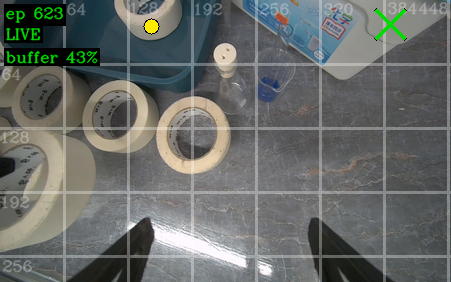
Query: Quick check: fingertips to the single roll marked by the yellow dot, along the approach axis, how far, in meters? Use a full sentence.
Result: The along-axis distance from the fingertips to the single roll marked by the yellow dot works out to 0.282 m.
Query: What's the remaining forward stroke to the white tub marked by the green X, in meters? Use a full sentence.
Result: The along-axis distance from the fingertips to the white tub marked by the green X works out to 0.137 m.
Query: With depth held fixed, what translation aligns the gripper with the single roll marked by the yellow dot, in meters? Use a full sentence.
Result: To line the gripper up with the single roll marked by the yellow dot, it should move 0.147 m left and 0.127 m up.
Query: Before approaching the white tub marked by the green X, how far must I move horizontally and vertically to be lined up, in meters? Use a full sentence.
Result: Pointing the fingers straight at the white tub marked by the green X calls for a shift of 0.168 m right and 0.112 m up.
